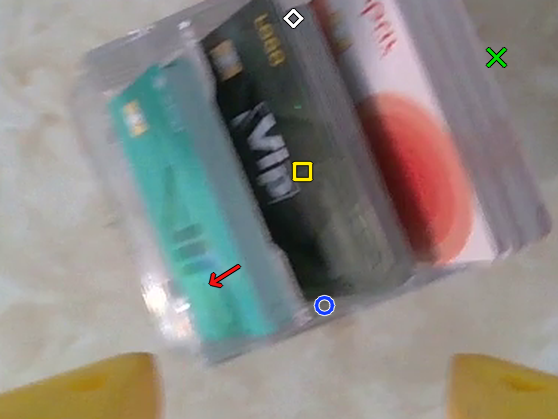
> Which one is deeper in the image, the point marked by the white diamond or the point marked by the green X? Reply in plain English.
For the point marked by the green X versus the point marked by the white diamond, the deeper object is the point marked by the green X.
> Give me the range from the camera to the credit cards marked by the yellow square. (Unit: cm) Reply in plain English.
The camera depth at the credit cards marked by the yellow square is 17.6 centimetres.
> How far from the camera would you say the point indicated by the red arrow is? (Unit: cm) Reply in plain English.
The point indicated by the red arrow lies at roughly 18.8 centimetres from the camera.
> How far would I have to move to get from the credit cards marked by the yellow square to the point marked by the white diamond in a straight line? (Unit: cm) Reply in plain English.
The direct distance between the credit cards marked by the yellow square and the point marked by the white diamond works out to 4.5 centimetres.
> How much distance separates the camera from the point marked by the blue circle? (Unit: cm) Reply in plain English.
The z-distance from the camera to the point marked by the blue circle is 18.2 centimetres.
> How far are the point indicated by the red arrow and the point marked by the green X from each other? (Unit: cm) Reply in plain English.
The Euclidean distance from the point indicated by the red arrow to the point marked by the green X measures 14.6 centimetres.
